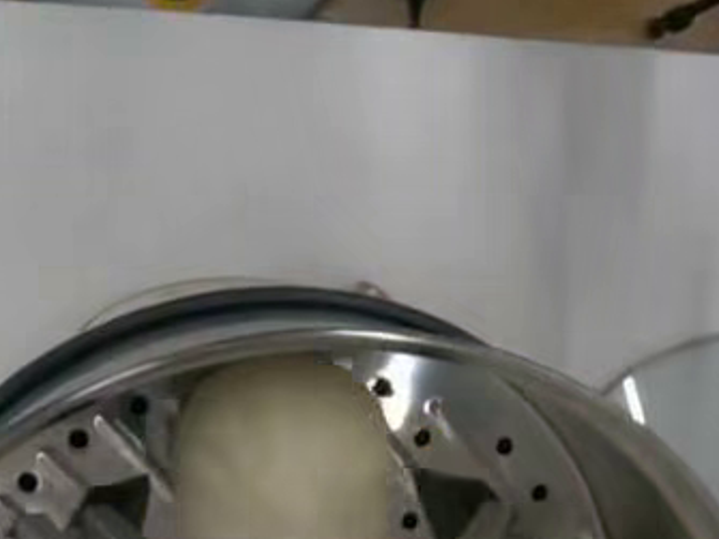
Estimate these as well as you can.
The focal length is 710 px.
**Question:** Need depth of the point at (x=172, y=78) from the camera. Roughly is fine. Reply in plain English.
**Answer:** Maybe 37 cm.

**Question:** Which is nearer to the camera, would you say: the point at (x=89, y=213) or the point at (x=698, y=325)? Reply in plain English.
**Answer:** The nearer one is the point at (x=89, y=213).

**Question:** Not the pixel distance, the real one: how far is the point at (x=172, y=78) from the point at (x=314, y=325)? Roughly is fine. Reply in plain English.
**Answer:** Just about 22 cm.

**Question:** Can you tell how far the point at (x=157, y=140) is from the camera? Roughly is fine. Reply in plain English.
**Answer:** 37 cm or so.

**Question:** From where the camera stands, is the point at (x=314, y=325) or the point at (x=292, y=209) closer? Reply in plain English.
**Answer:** The point at (x=314, y=325), by the look of it.

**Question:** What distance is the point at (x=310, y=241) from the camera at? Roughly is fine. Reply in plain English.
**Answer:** The camera is 39 cm from the point at (x=310, y=241).

